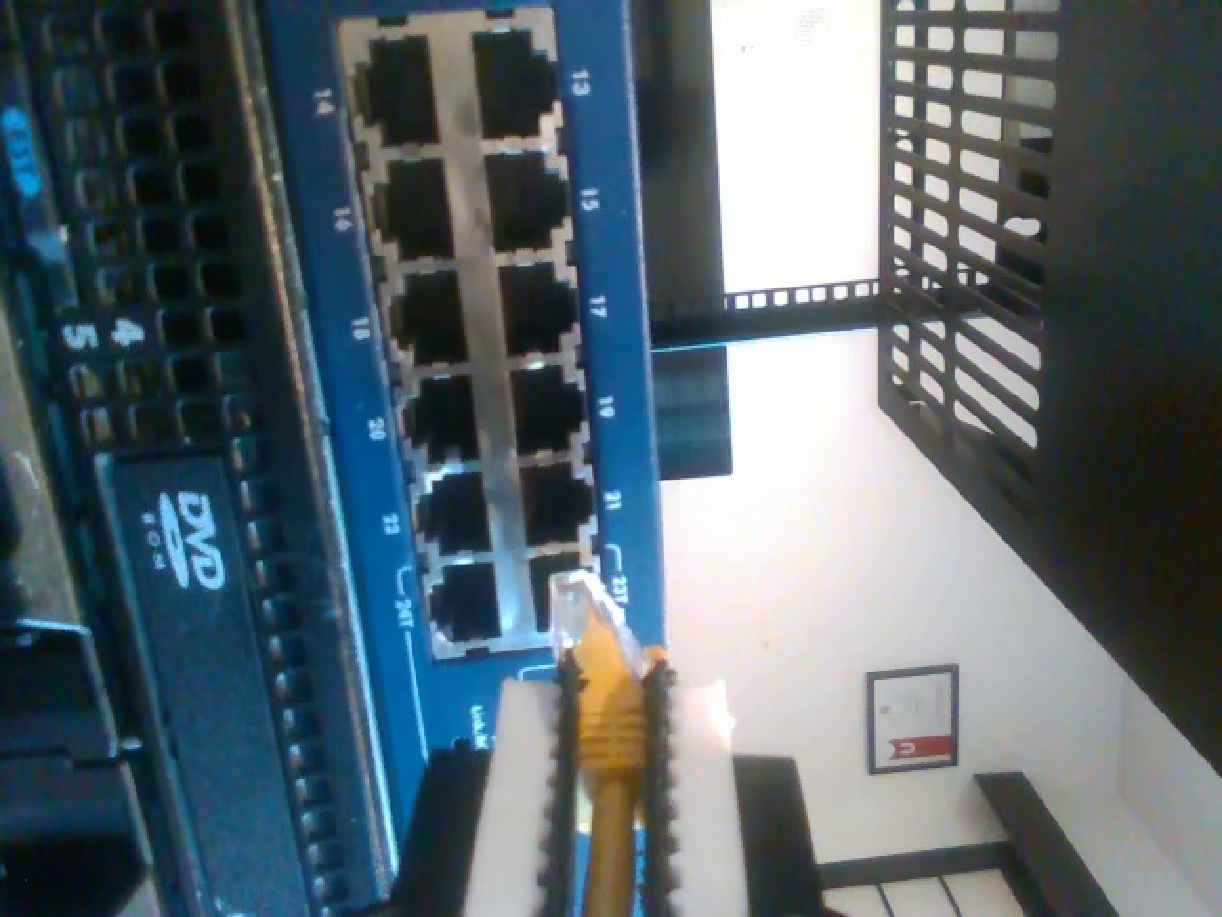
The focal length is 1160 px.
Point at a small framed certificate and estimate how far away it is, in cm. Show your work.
Pixel: (909, 702)
Endpoints: (867, 720), (957, 720)
Apparent span = 957 - 867 = 90 px
Real span ≈ 29.7 cm
Depth = focal length * real span / apparent span = 1160 * 29.7 / 90 = 382.8 cm
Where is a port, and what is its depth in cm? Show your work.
Pixel: (537, 300)
Endpoints: (535, 264), (544, 352)
Apparent span = sqrt((544 - 535)^2 + (352 - 264)^2) = 88 px
Real span ≈ 1.2 cm
Depth = focal length * real span / apparent span = 1160 * 1.2 / 88 = 15.8 cm
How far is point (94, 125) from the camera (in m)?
0.133
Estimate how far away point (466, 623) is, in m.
0.172
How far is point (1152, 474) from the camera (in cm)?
33.6
